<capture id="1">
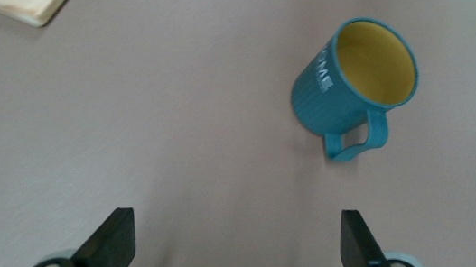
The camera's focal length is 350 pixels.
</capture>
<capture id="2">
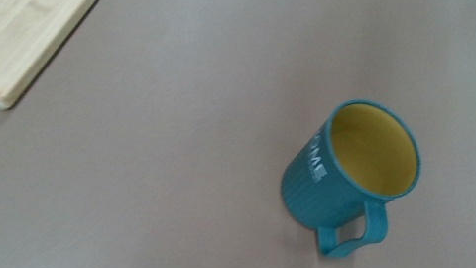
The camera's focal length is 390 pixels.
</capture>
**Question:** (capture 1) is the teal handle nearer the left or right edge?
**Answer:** Right.

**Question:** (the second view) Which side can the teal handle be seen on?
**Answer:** Right.

